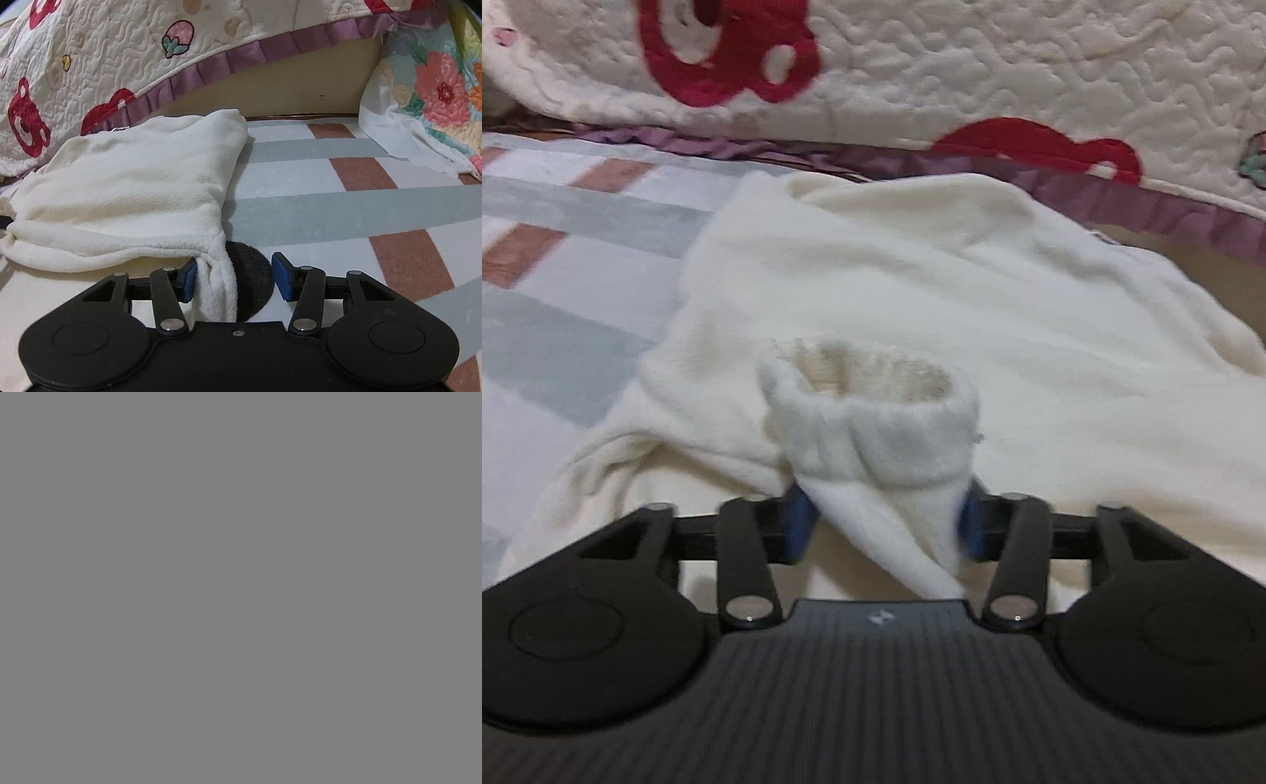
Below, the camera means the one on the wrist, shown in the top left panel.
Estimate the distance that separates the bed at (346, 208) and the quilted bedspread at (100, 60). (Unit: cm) 52.3 cm
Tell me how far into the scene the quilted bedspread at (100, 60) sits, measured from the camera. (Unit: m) 0.330 m
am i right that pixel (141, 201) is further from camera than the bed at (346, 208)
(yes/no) no
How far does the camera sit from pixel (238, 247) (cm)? 18.1 cm
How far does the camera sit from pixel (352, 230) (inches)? 6.9 in
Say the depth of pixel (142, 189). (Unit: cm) 17.3 cm
